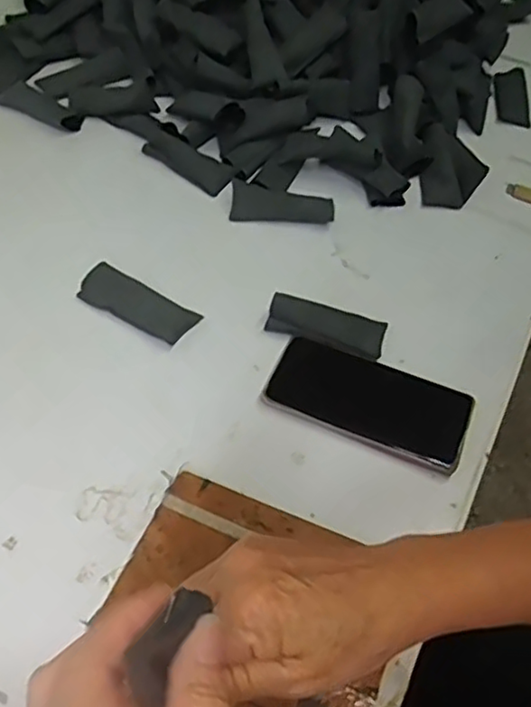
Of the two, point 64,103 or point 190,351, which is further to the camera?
point 64,103

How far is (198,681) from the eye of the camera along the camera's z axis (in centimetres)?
20.1

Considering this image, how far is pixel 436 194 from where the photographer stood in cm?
68.3

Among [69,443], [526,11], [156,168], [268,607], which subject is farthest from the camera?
[526,11]

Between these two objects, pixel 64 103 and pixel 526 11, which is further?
pixel 526 11

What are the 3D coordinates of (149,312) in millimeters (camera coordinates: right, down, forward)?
(-100, -35, 559)

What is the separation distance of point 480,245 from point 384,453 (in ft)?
0.938

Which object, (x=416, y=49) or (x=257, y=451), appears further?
(x=416, y=49)

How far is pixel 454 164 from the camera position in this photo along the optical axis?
0.688 m

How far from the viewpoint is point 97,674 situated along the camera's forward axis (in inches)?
7.44

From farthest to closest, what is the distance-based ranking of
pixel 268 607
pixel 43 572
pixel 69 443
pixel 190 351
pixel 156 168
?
pixel 156 168
pixel 190 351
pixel 69 443
pixel 43 572
pixel 268 607

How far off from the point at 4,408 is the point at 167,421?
12.6 centimetres

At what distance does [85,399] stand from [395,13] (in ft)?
1.744

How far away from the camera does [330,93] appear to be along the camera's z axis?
764mm

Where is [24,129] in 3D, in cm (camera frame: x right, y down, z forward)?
(-26.4, -24.6, 72.0)

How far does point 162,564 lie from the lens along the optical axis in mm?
425

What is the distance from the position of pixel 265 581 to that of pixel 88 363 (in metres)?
0.320

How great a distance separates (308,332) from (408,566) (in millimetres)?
290

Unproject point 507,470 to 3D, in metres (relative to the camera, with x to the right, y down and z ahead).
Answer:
(0.505, 0.245, 1.324)

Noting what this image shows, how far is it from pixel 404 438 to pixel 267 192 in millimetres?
298

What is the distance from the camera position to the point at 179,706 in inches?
7.70

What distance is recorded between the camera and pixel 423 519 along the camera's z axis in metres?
0.475

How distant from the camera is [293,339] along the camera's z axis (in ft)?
1.804
